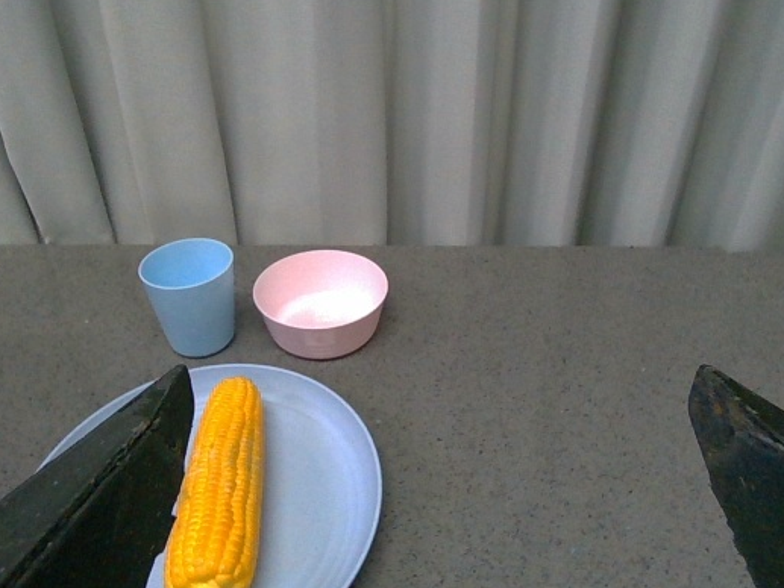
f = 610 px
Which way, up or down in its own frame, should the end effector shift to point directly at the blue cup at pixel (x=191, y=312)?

Down

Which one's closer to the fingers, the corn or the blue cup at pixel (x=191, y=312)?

The corn

